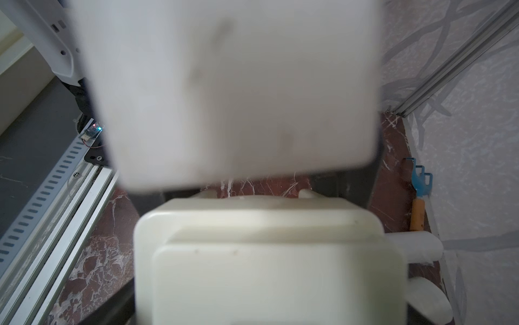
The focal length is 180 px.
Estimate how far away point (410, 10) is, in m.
0.415
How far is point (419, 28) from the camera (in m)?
0.437
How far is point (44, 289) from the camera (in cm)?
29.6
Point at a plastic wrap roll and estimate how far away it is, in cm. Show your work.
Position in the image: (420, 246)
Endpoints: (414, 231), (414, 262)
Size in pixels = 262 - 231 = 31 px
Real size ≈ 5.9 cm
Depth = focal length · real size / size in pixels = 180 · 5.9 / 31 = 34.3 cm
